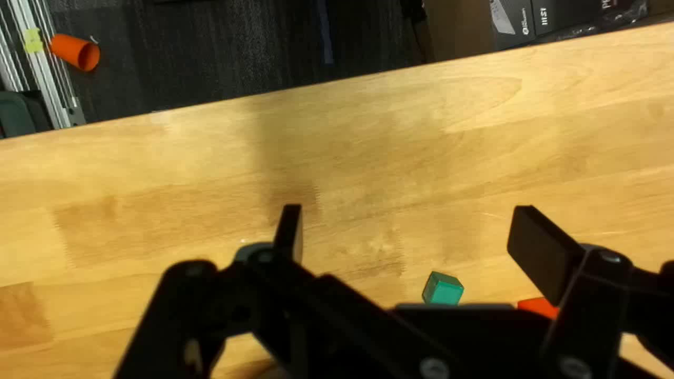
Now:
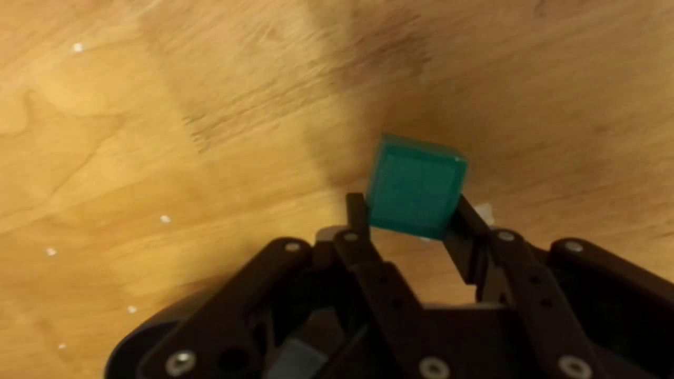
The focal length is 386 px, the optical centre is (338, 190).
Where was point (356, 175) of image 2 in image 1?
hidden
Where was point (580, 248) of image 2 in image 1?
on the gripper
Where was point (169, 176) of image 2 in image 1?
hidden
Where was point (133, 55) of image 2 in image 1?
hidden
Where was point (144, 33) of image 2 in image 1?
hidden
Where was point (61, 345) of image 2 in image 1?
out of view
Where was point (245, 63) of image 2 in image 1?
[331, 268]
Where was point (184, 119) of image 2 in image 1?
hidden
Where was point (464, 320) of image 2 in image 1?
on the gripper
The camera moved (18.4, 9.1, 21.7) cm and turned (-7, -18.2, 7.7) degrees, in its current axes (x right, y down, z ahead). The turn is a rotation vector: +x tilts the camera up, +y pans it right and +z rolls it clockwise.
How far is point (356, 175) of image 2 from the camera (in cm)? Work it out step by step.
In image 1: hidden, so can't triangulate
Depth: about 21.1 cm
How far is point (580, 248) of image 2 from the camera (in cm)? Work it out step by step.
In image 1: it moves with the camera, so can't triangulate
Depth: about 11.9 cm
